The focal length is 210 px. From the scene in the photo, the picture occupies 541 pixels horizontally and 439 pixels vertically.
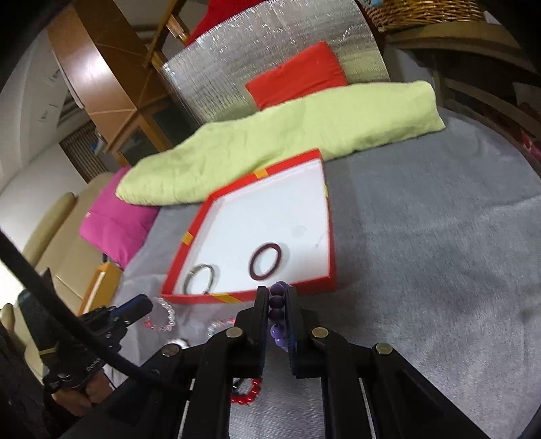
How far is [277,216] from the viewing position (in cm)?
31.1

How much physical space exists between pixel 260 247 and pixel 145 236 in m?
0.495

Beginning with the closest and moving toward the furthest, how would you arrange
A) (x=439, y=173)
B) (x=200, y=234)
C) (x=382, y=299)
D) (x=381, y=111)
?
(x=382, y=299) < (x=439, y=173) < (x=381, y=111) < (x=200, y=234)

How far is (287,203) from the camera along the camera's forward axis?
32.2 centimetres

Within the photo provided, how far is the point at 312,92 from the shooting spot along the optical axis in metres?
0.642

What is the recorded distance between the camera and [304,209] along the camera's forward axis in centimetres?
29.3

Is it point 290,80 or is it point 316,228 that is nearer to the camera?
point 316,228

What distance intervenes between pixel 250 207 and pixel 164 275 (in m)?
0.223

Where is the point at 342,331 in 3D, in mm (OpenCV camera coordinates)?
(60, 83, 165)

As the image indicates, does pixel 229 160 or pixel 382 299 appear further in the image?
pixel 229 160

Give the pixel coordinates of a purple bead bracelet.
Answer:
(277,317)

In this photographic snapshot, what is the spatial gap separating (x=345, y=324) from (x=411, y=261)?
0.092 meters

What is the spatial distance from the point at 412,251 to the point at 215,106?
1058 mm

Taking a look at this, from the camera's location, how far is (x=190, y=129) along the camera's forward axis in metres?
0.962

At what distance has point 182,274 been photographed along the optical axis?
33.3 cm

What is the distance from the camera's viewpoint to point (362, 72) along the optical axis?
593 millimetres

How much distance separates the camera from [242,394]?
0.520 feet

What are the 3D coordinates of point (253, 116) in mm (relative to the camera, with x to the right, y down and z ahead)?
(-72, -428, 637)
